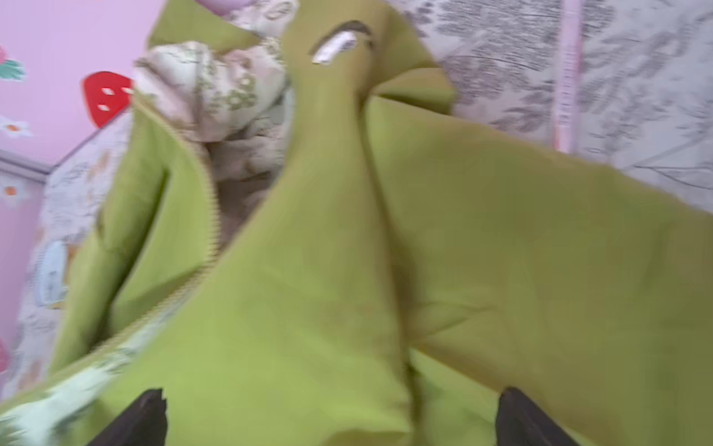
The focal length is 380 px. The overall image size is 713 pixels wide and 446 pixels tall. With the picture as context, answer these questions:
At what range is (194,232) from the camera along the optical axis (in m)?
0.27

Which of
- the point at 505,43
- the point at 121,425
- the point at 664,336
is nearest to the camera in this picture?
the point at 121,425

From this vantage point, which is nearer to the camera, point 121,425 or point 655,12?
point 121,425

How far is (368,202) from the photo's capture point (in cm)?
19.7

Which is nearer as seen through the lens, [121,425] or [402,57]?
[121,425]

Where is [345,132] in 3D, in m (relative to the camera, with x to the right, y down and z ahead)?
(-0.007, -0.048, 0.209)

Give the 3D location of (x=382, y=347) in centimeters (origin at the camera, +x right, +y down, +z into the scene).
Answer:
(1.1, 5.5, 18.2)

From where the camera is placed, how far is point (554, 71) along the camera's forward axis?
0.771 ft

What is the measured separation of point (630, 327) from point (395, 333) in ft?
0.33

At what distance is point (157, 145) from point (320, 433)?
244mm

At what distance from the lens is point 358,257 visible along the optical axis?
0.623 feet

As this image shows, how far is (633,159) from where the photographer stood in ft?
0.67

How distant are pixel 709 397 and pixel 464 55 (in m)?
0.22

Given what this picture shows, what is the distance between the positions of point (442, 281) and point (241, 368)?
11.2cm

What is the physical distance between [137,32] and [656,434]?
2.079 feet

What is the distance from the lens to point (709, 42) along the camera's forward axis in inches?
7.83

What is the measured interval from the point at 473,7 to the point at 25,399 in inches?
14.60

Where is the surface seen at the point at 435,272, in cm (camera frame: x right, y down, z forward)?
(4.0, 2.4, 20.1)

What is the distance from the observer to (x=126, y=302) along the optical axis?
0.30 m

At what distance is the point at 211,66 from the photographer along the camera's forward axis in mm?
303

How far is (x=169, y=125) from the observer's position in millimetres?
253

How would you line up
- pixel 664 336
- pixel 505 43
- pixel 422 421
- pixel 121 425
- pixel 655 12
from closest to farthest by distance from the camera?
pixel 121 425
pixel 664 336
pixel 422 421
pixel 655 12
pixel 505 43

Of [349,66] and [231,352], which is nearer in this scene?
[231,352]
